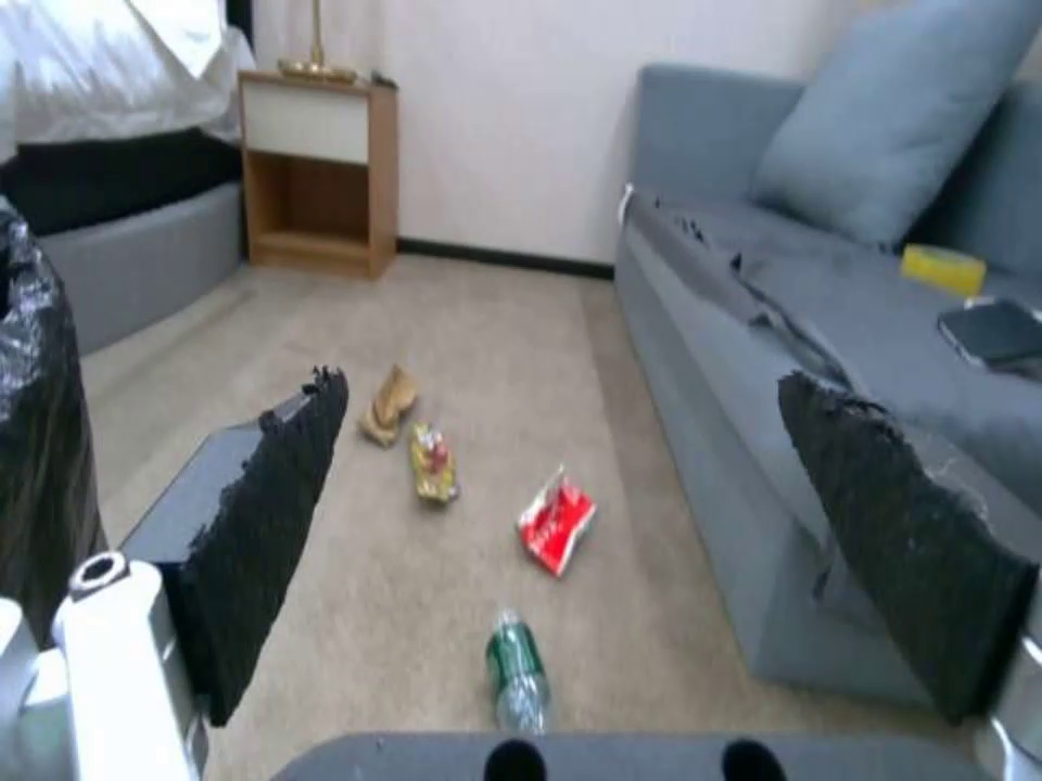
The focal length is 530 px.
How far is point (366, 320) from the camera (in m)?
1.44
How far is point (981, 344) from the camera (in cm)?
62.6
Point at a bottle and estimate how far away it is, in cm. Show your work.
Pixel: (517, 674)
Endpoints: (489, 677), (544, 669)
Size in the image = sqrt((544 - 489)^2 + (677 - 669)^2) = 56 px
True size: about 5.9 cm
Depth = focal length * true size / size in the image = 530 * 5.9 / 56 = 55.8 cm
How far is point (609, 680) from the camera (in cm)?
63.3
